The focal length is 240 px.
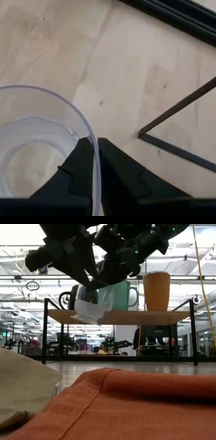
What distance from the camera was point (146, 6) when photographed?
445 millimetres

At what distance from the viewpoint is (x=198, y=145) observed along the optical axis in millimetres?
359

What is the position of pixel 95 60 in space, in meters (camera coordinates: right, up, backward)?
(-0.020, 0.070, -0.357)

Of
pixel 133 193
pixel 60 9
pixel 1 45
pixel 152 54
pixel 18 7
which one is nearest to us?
pixel 133 193

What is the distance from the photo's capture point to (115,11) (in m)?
0.426

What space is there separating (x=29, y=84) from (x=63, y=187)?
0.258m

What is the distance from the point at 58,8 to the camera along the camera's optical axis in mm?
377

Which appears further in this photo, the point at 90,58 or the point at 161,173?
the point at 90,58

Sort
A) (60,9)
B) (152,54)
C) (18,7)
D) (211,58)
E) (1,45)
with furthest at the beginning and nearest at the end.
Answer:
(211,58) → (152,54) → (60,9) → (18,7) → (1,45)

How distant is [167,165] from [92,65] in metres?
0.171

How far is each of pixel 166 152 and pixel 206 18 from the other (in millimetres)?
297

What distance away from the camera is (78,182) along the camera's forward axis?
0.064 m

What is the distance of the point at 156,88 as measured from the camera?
1.245 ft

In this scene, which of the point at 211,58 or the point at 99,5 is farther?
the point at 211,58

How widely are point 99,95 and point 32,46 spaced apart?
11.9 cm

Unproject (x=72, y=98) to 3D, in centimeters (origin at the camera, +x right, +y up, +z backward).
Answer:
(-4.8, 1.3, -31.3)

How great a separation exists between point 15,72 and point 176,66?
26.4 centimetres

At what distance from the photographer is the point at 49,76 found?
314 millimetres

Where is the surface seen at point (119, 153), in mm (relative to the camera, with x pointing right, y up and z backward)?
(4, -17, -88)

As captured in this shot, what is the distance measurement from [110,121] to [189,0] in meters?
0.315

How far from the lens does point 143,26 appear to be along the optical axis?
434mm

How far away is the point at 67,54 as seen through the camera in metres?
0.342
